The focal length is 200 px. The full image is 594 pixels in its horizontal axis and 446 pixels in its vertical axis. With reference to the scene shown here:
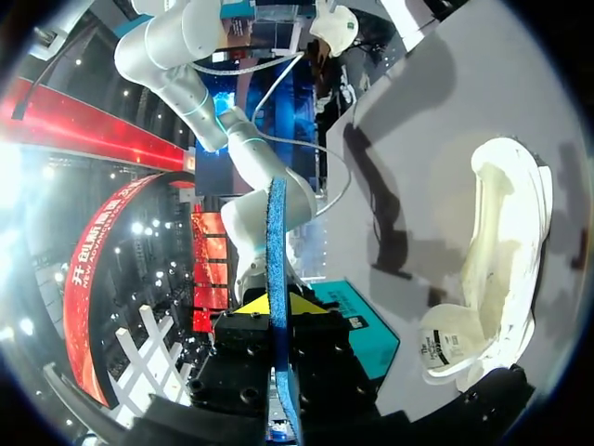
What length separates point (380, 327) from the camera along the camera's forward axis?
38.5cm

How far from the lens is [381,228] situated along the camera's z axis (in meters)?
0.45

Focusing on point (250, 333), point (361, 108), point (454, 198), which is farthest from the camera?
point (361, 108)

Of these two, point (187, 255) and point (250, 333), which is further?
point (187, 255)

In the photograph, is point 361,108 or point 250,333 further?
point 361,108

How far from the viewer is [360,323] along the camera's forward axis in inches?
16.22

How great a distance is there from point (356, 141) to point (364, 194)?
0.564 ft

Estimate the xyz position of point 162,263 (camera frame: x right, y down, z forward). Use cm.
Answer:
(-418.7, 135.6, 539.9)

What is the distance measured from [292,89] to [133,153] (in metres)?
4.09

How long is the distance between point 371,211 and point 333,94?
277.9 centimetres

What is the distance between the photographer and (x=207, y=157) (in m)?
2.05

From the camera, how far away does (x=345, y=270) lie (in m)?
0.69

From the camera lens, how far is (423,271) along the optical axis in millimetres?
291

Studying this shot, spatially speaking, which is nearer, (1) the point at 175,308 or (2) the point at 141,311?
(2) the point at 141,311

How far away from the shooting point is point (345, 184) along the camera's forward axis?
678 mm

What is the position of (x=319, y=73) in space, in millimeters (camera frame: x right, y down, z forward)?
(551, -2762, 2876)

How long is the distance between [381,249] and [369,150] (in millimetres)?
263

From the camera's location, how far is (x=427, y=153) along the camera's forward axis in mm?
269

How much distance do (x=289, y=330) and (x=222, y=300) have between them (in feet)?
24.86

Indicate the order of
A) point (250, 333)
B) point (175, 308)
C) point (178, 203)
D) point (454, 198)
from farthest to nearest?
point (178, 203) > point (175, 308) > point (454, 198) > point (250, 333)

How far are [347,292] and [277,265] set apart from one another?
572 millimetres

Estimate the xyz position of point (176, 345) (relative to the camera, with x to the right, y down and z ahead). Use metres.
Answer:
(-3.658, 3.966, 4.642)

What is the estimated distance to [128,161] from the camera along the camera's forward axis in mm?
3349
